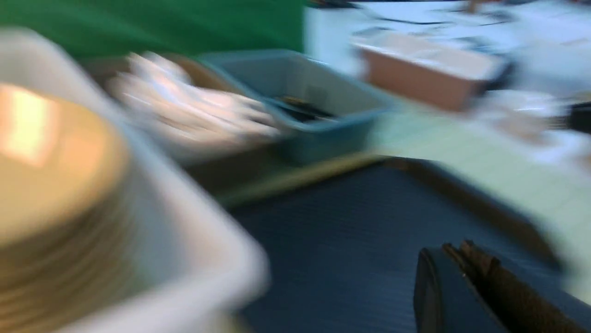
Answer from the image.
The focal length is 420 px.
In camera coordinates, the spot at pixel (343, 25) has a depth of 1.55 m.
Between the spot at pixel (99, 67) and the blurred pinkish box located at (425, 73), the greater distance from the camera belongs to the blurred pinkish box located at (425, 73).
The estimated distance from the blurred pinkish box located at (425, 73) to the spot at pixel (82, 134) is 0.77 m.
The spot at pixel (405, 229) has a depth from the camera of 0.57 m.
The depth at the spot at pixel (31, 186) is 0.33 m.
The estimated depth of the spot at pixel (82, 134) from the camera is 0.36 m.
